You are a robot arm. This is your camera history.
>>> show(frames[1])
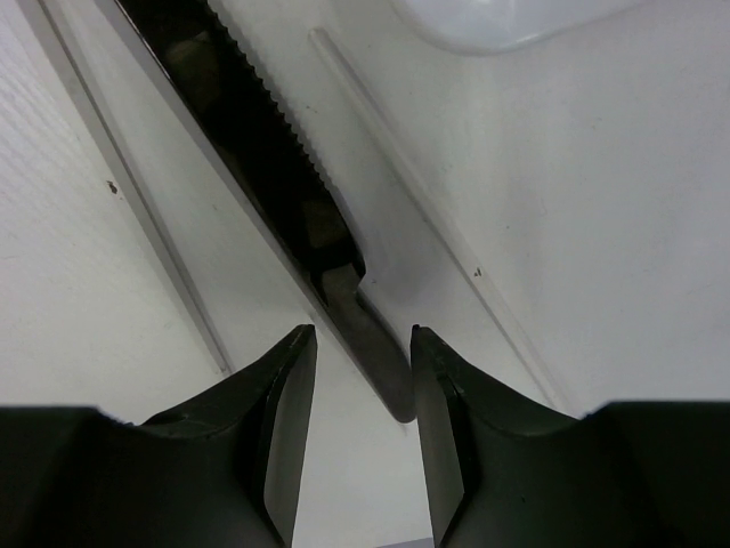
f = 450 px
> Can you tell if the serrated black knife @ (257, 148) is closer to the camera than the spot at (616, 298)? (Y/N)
Y
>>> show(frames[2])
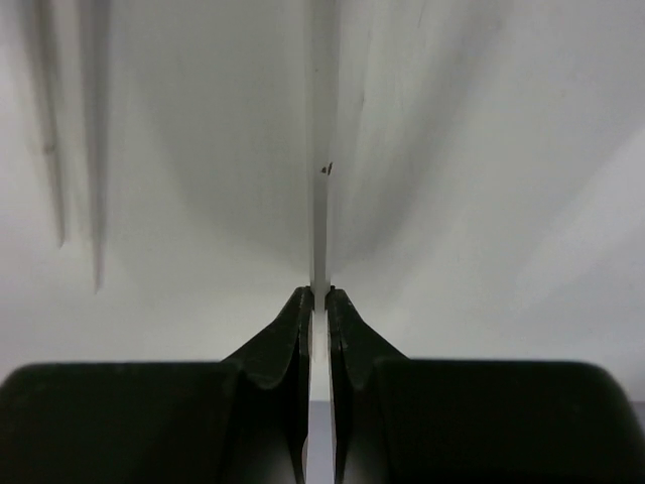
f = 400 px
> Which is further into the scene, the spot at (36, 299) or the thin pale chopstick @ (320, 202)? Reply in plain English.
Comparing how far the spot at (36, 299) and the thin pale chopstick @ (320, 202) are from the camera, the farther is the spot at (36, 299).
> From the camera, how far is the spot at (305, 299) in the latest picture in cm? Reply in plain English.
The distance from the camera to the spot at (305, 299) in the latest picture is 12.6 cm.
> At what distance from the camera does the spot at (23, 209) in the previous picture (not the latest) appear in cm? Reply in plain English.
The spot at (23, 209) in the previous picture (not the latest) is at a depth of 12.1 cm.
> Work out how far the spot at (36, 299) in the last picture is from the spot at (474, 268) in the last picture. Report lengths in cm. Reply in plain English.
distance from the spot at (36, 299) in the last picture to the spot at (474, 268) in the last picture is roughly 18.9 cm
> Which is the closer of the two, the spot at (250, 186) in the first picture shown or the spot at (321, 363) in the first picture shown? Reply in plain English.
Comparing how far the spot at (250, 186) in the first picture shown and the spot at (321, 363) in the first picture shown are from the camera, the nearer is the spot at (250, 186) in the first picture shown.
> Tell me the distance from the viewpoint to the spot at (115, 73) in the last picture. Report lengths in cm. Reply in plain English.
The spot at (115, 73) in the last picture sits 8.3 cm from the camera.
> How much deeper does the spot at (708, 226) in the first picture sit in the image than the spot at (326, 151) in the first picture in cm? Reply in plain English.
The distance from the camera to the spot at (708, 226) in the first picture minus the distance to the spot at (326, 151) in the first picture comes out to 2.9 cm.
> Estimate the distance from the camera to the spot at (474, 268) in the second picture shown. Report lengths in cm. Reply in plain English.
Looking through the camera, the spot at (474, 268) in the second picture shown is about 15.6 cm away.
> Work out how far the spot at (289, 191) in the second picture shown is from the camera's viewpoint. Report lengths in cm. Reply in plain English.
The image puts the spot at (289, 191) in the second picture shown at a depth of 11.6 cm.
